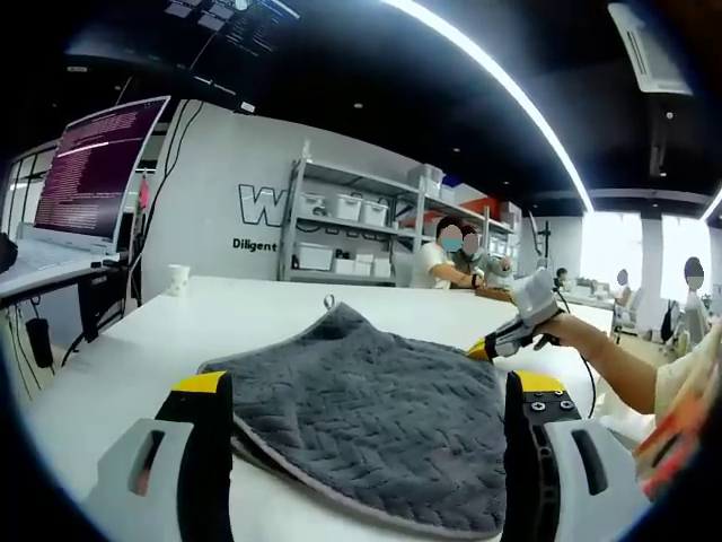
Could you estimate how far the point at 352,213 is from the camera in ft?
7.83

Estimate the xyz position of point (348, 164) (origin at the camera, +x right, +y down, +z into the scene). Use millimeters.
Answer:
(-236, -1432, 2996)

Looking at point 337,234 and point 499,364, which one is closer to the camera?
point 499,364

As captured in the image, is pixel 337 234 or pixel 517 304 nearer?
pixel 517 304

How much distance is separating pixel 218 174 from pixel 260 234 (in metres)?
0.89

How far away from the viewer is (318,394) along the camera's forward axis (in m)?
0.23

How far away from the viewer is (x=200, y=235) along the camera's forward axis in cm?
214.4

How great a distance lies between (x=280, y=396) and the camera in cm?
20.2

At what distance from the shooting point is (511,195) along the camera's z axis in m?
4.46

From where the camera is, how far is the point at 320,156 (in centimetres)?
280.5

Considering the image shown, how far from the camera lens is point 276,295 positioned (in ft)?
2.54

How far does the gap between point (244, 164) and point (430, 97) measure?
7.346ft

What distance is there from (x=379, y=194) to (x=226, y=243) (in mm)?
2126

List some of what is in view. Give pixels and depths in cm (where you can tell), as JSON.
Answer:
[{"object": "white table", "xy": [113, 361]}, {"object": "grey textured towel", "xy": [372, 395], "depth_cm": 23.9}, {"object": "paper cup", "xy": [177, 279], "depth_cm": 50.7}, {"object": "monitor", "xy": [96, 169]}]

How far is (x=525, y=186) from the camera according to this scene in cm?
387.4

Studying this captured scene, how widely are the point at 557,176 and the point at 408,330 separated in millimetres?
4664

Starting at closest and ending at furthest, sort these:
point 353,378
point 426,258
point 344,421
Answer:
point 344,421 < point 353,378 < point 426,258

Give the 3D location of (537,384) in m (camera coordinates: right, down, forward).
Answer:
(0.078, 0.052, 0.079)
